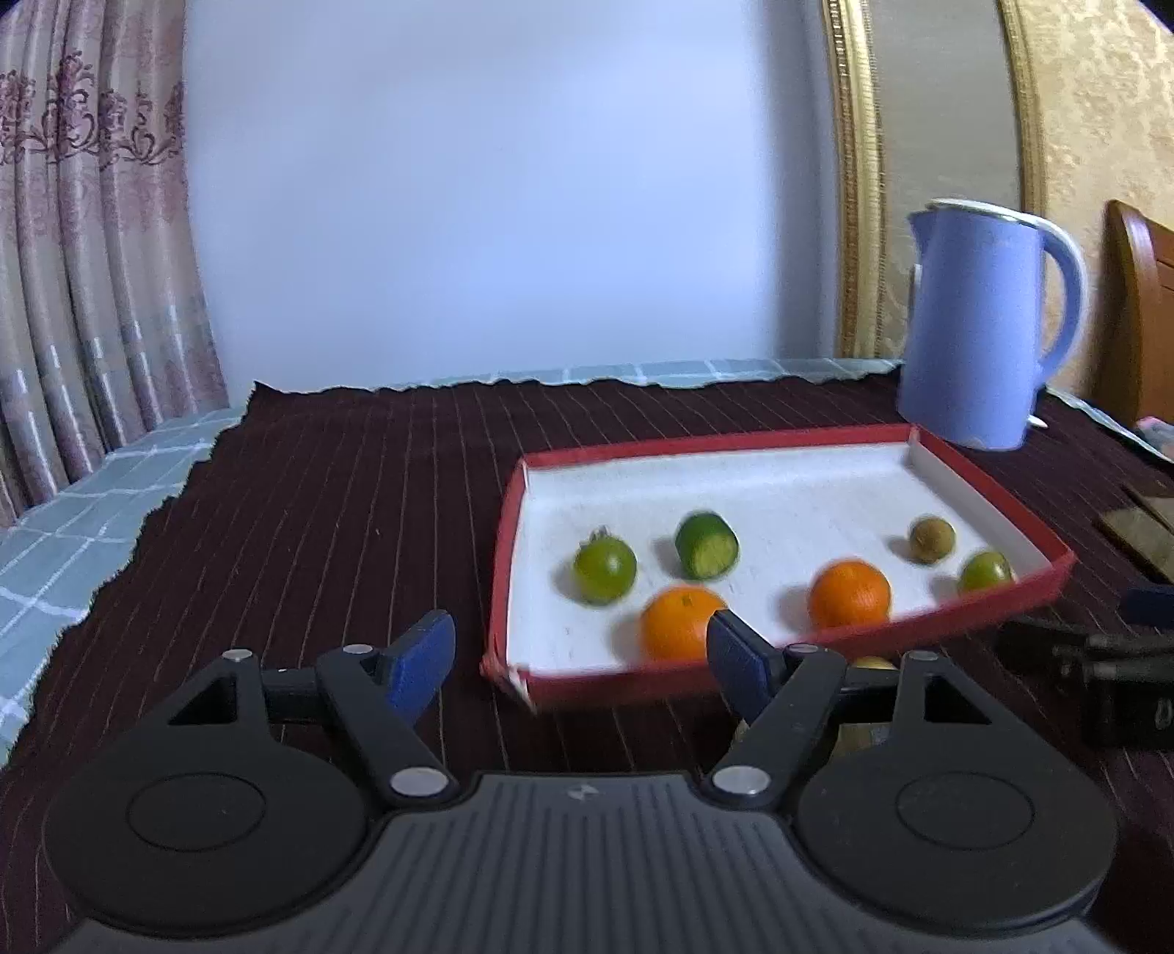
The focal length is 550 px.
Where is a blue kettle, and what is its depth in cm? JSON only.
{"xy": [972, 376], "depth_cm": 41.5}
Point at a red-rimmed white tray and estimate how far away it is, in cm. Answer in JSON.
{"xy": [805, 501], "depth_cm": 36.1}
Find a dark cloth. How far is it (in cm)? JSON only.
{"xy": [340, 514], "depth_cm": 38.8}
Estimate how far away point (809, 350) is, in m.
0.89
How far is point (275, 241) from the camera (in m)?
0.87
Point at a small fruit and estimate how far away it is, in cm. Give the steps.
Location: (605, 561)
Edge pixels: (581, 591), (628, 545)
Span in the image = √((628 − 581)² + (591 − 545)²) = 66 px
Actual span ≈ 3.4 cm
Depth = focal length × actual span / span in the image = 550 × 3.4 / 66 = 28.3 cm
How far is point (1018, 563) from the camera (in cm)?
26.9
